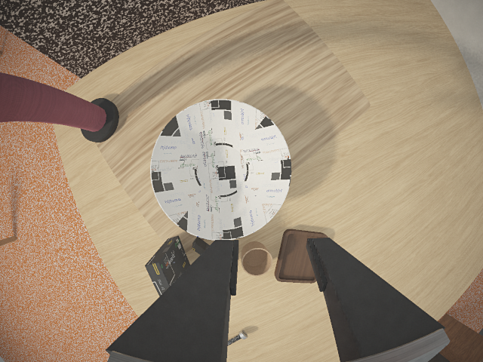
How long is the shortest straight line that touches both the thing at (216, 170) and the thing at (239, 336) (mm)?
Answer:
253mm
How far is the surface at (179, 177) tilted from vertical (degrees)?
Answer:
38 deg
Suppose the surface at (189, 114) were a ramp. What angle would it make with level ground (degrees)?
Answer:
58 deg
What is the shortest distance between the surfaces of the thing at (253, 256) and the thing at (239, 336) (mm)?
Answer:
163mm
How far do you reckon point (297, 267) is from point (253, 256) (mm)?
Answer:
96mm
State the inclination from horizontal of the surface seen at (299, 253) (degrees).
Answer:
0 deg
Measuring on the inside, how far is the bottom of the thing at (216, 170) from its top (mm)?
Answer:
81mm
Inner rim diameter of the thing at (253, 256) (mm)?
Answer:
51mm
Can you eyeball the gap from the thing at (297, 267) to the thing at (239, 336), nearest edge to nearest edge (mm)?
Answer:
149mm
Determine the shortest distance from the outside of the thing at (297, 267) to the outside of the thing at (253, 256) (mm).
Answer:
22mm
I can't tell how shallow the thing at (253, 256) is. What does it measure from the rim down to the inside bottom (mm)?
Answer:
37mm
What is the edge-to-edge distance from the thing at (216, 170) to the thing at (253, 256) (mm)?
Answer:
52mm
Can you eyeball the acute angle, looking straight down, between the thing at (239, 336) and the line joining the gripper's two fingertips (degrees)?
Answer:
37 deg
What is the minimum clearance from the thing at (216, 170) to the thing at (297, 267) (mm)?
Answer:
89mm
